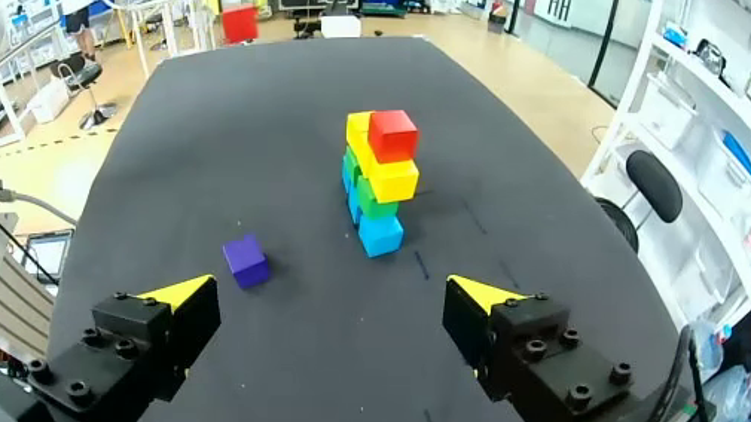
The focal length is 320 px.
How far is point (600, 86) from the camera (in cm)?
245.5
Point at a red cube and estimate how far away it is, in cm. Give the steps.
Location: (394, 135)
Edge pixels: (393, 110), (393, 161)
Span in the image = 161 - 110 = 51 px
Physical span ~ 4.0 cm
Distance = focal length * physical span / span in the image = 320 * 4.0 / 51 = 25.1 cm
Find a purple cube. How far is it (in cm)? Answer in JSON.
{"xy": [249, 263], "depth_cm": 23.8}
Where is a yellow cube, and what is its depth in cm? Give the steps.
Location: (394, 180)
Edge pixels: (368, 179), (417, 183)
Span in the image = sqrt((417 - 368)**2 + (183 - 179)**2) = 49 px
Physical span ~ 3.9 cm
Distance = focal length * physical span / span in the image = 320 * 3.9 / 49 = 25.5 cm
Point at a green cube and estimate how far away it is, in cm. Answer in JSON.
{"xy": [374, 210], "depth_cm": 26.8}
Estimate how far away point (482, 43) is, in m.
3.151
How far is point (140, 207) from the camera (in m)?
0.309
